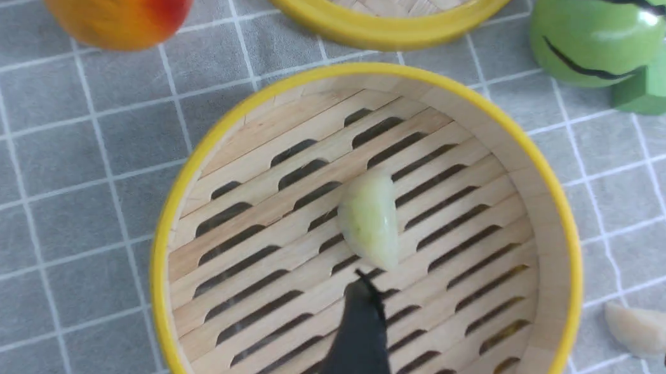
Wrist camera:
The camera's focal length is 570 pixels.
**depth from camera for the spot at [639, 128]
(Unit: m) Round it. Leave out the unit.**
0.40

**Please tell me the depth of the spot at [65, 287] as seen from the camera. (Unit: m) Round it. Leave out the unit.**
0.32

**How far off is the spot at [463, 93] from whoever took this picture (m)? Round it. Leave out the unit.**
0.31

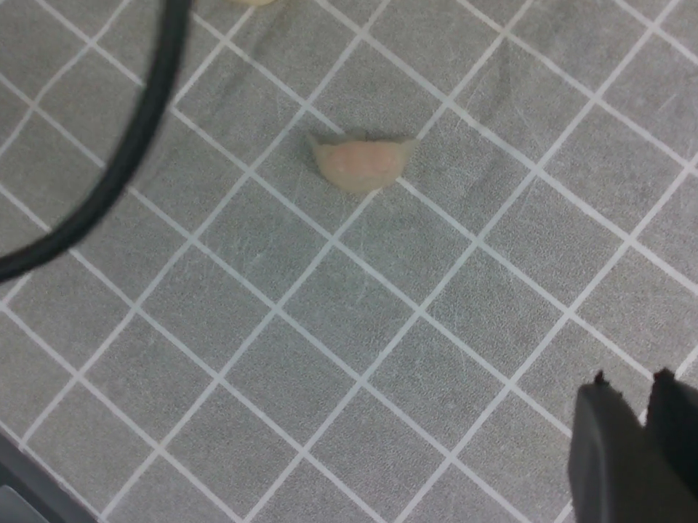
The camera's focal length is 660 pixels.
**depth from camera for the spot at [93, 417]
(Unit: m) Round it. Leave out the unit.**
0.29

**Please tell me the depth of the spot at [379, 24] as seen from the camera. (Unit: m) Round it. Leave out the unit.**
0.29

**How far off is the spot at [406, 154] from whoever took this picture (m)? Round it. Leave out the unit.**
0.28

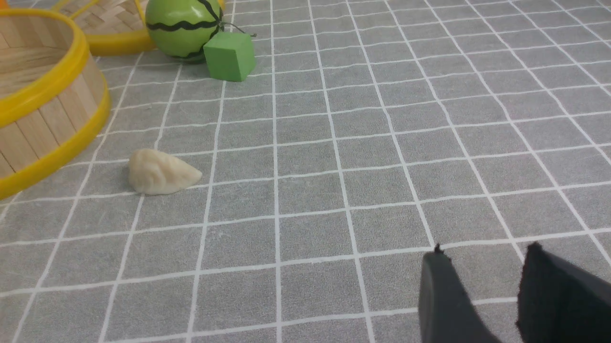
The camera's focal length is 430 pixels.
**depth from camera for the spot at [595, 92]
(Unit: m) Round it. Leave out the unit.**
0.38

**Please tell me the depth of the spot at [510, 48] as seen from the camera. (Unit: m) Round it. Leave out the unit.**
0.44

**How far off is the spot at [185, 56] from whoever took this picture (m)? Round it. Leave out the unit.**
0.44

